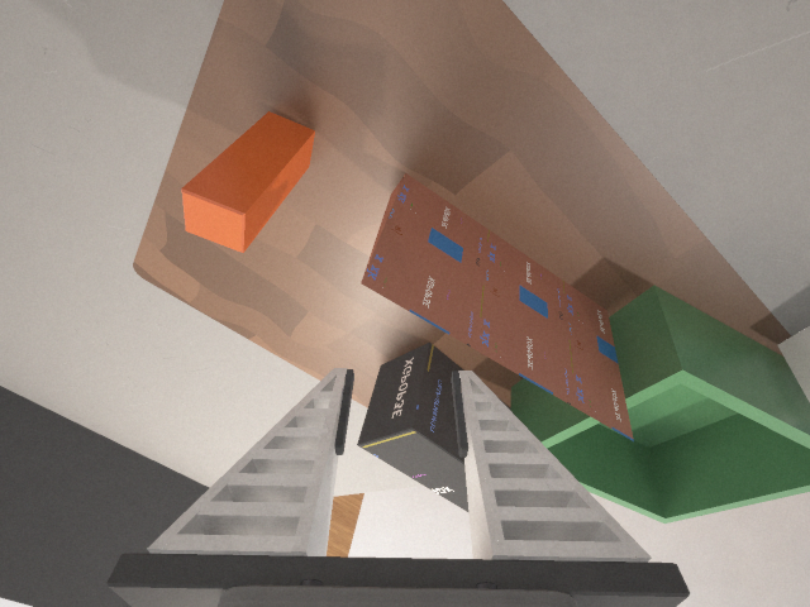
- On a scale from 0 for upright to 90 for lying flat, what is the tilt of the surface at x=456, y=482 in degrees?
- 90 deg
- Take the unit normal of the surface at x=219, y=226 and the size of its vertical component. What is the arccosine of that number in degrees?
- 0 deg
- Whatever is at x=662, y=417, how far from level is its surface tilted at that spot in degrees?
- 0 deg
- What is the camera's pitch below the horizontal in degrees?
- 43 deg
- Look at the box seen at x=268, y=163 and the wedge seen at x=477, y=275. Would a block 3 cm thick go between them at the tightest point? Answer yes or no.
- yes
